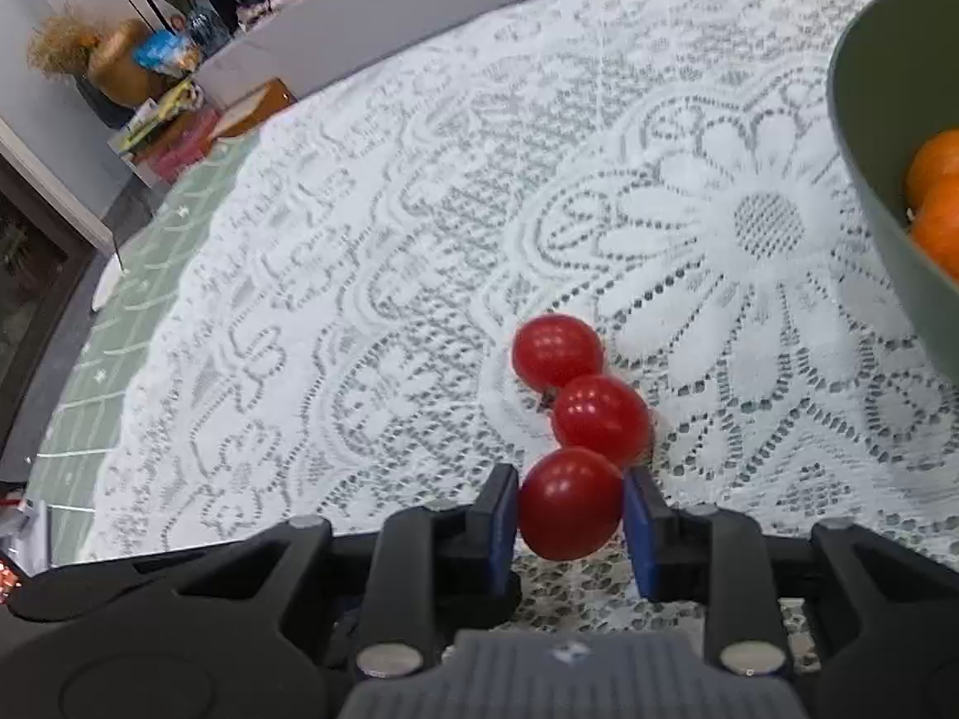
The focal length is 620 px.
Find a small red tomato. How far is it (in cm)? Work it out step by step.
Position in the image: (570, 500)
Edges: (570, 448), (570, 559)
Size in pixels = 559 - 448 = 111 px
Real size: about 2.6 cm
Depth = focal length * real size / size in pixels = 620 * 2.6 / 111 = 14.5 cm
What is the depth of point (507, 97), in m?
0.385
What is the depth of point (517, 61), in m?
0.414
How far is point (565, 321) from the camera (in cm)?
22.1
